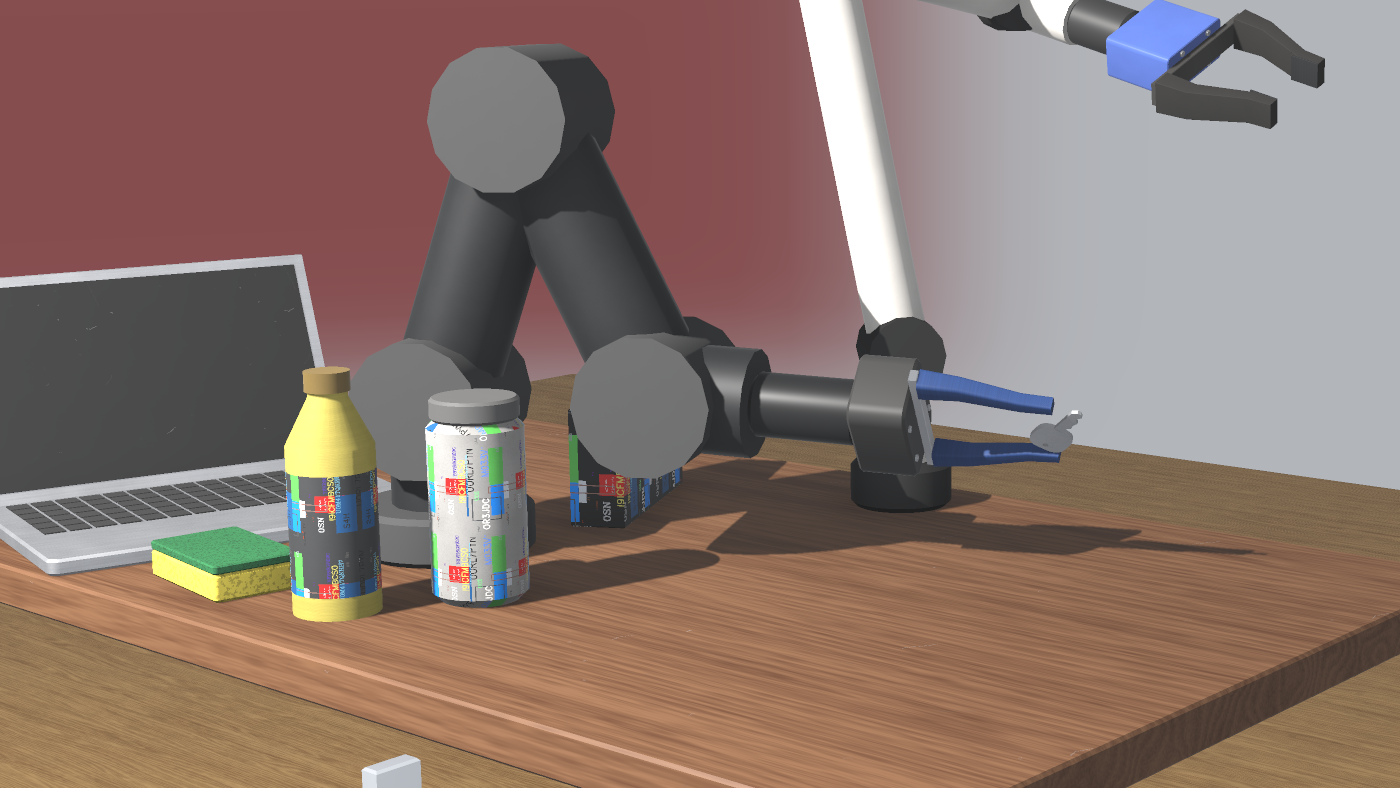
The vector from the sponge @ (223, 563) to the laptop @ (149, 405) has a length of 0.37 metres.
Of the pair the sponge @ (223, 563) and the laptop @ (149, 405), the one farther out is the laptop.
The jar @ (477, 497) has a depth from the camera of 1.44 metres.
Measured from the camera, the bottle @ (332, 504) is 1.42 metres away.
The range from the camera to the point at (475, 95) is 1.50 metres.
